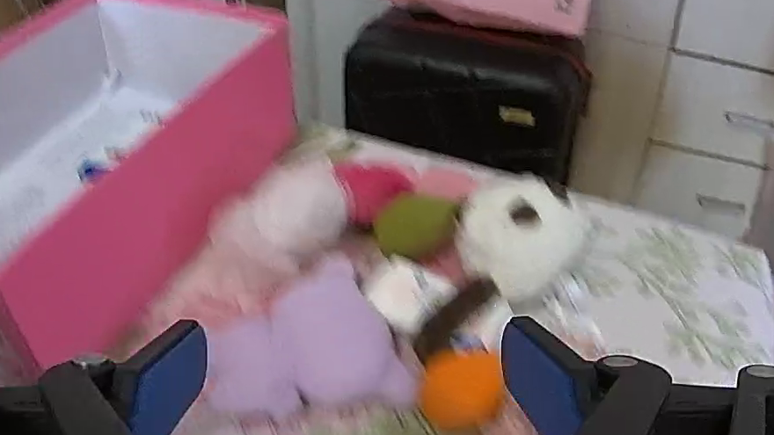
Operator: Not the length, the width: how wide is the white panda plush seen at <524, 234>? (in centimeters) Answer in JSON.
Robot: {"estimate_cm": 7.3}
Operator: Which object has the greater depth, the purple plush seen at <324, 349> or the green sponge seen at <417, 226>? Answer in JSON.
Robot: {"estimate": "green sponge"}
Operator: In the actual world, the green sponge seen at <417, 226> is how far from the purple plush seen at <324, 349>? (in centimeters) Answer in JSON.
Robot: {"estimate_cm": 10.8}
